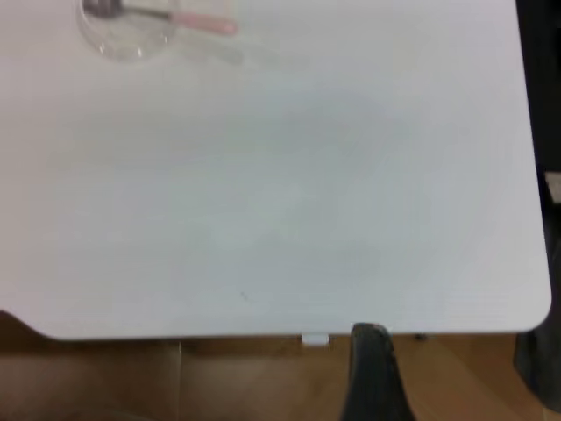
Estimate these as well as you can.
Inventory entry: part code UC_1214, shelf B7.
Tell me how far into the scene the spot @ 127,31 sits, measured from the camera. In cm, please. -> 46.3
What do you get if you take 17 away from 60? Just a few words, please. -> Forty-three
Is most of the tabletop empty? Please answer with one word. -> Yes
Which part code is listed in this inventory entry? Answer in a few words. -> Part code UC_1214
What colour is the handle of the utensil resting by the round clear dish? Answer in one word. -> Pink
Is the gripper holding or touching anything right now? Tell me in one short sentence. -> The gripper isn't holding or touching anything.
